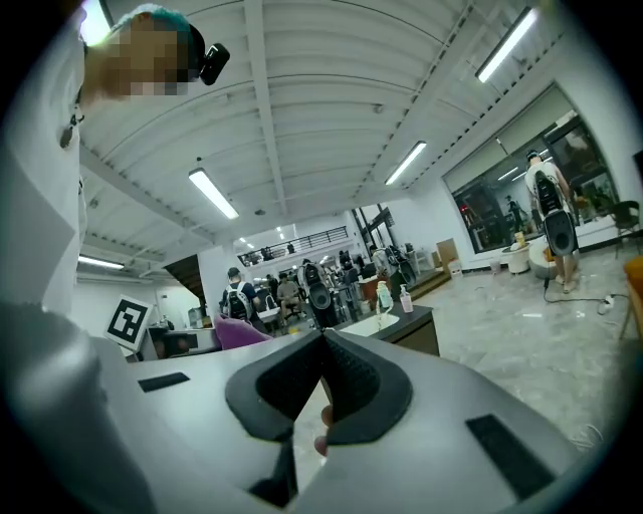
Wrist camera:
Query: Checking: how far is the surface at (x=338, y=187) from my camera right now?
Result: 294 centimeters
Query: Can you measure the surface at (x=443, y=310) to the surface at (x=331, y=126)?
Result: 316 centimeters
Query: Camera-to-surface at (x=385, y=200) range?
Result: 403 centimeters
